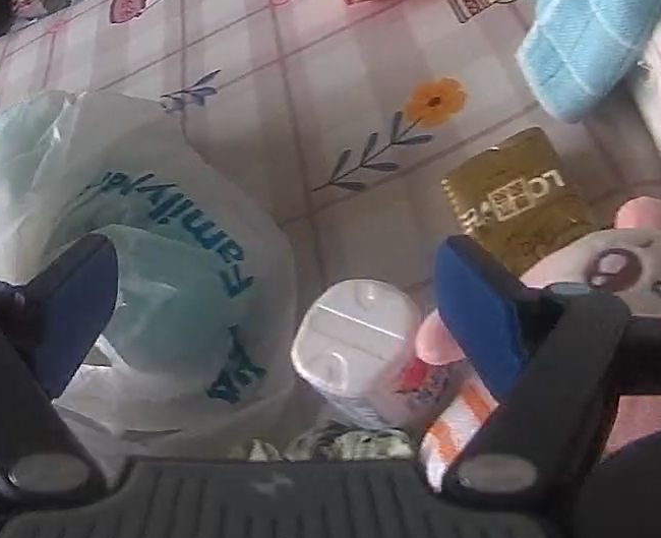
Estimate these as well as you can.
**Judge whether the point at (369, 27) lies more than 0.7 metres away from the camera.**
No.

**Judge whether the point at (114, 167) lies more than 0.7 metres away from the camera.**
No.

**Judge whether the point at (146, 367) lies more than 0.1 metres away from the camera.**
Yes.

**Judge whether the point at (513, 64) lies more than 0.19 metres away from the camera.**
Yes.

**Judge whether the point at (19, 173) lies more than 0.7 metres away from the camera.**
No.

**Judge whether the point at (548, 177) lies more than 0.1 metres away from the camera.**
Yes.

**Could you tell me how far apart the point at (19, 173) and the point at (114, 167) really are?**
Around 0.052 metres.

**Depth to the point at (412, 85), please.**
It's about 0.448 metres away.

